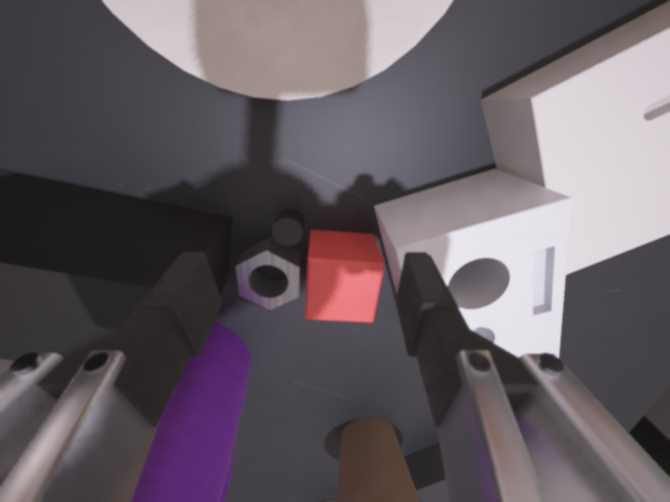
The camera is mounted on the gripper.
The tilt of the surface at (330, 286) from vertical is 90 deg.
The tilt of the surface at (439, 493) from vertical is 90 deg.
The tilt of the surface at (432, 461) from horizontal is 90 deg.
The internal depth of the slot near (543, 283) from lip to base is 0.2 inches.
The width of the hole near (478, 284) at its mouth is 1.2 inches.
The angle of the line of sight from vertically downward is 27 deg.
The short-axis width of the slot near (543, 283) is 0.4 inches.
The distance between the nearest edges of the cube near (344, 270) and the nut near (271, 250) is 0.2 inches.
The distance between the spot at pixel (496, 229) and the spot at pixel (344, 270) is 2.9 inches.
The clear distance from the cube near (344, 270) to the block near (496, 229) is 0.2 inches.
